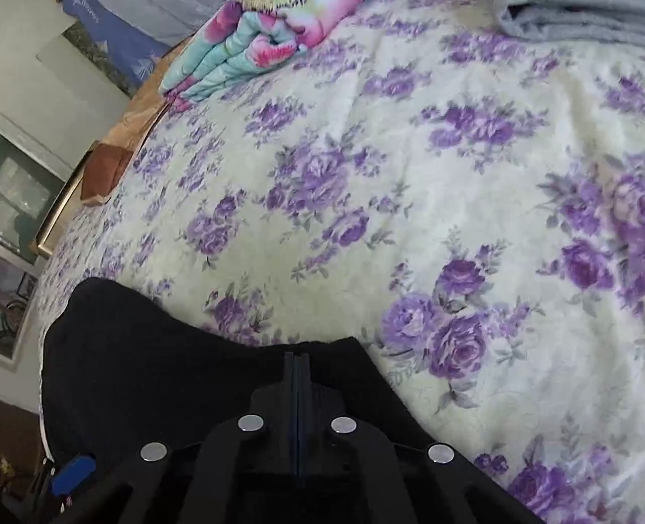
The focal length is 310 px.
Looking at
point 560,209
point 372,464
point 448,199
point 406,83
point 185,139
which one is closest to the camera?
point 372,464

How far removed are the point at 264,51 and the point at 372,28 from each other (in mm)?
124

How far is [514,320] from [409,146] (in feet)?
0.341

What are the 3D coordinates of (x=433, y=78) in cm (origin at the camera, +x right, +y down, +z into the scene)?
(7.6, -12.3, 17.3)

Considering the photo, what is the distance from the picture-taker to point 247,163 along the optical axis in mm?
217

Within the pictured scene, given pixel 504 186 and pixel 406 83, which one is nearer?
pixel 504 186

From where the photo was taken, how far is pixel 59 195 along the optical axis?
115.8 centimetres

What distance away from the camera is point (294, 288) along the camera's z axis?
0.146 meters

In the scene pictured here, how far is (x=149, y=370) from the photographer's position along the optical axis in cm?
14.0

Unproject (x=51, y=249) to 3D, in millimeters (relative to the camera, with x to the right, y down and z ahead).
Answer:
(-1335, -95, 1114)

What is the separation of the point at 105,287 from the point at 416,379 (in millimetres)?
228

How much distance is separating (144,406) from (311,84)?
0.266m

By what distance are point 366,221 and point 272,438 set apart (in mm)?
101

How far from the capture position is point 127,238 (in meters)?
0.309

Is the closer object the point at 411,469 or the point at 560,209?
the point at 411,469

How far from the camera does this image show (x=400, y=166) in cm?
14.8

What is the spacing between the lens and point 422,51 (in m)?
0.196

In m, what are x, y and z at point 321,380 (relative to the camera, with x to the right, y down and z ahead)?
(0.000, 0.042, 0.106)

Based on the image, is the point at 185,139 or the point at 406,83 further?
the point at 185,139

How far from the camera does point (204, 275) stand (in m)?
0.187

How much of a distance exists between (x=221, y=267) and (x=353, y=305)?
0.313ft

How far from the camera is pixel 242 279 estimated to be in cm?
16.9

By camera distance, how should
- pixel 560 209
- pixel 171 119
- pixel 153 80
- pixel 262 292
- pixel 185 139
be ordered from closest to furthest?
pixel 560 209, pixel 262 292, pixel 185 139, pixel 171 119, pixel 153 80
